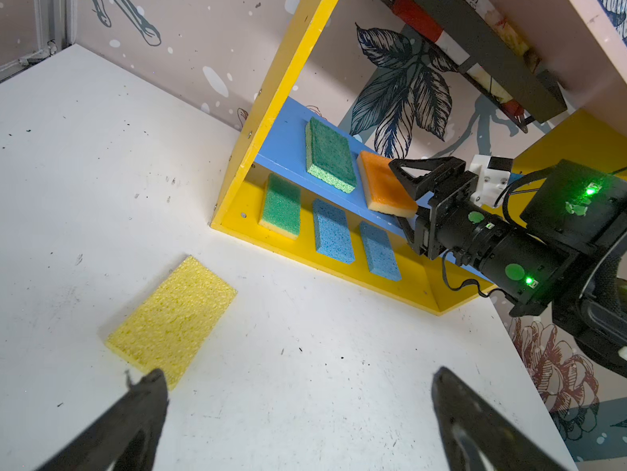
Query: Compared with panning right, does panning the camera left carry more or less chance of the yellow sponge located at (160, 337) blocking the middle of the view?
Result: more
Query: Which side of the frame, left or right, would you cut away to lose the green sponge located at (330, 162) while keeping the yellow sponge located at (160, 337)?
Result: right
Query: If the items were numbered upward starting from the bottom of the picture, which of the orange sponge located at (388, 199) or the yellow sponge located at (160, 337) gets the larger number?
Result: the orange sponge
